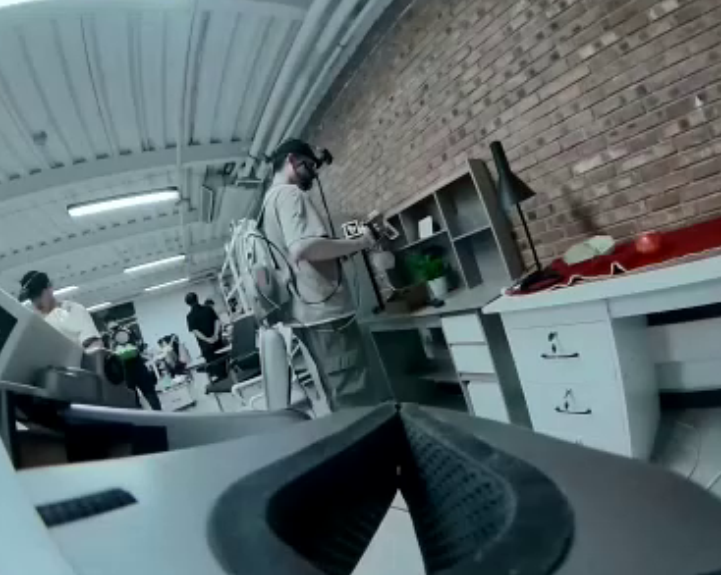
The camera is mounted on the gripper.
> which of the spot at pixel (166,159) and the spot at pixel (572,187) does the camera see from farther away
the spot at pixel (166,159)
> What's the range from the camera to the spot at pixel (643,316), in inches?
about 30.8 inches
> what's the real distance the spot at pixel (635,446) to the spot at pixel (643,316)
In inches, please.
about 18.0 inches
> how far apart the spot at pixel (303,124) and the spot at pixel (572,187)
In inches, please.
about 96.0 inches
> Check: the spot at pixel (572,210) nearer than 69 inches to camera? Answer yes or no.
yes
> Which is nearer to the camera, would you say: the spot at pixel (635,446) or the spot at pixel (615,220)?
the spot at pixel (635,446)
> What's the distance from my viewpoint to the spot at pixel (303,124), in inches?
about 102.0 inches
